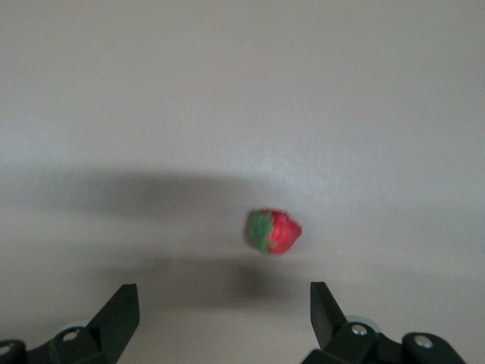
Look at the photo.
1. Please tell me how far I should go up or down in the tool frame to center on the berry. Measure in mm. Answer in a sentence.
The gripper-frame vertical offset from the gripper line to the berry comes out to 27 mm up.
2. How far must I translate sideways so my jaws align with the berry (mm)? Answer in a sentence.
The horizontal offset in the image from the tool tip to the berry is 29 mm to the right.
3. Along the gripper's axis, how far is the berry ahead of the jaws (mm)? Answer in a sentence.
The along-axis distance from the fingertips to the berry works out to 24 mm.
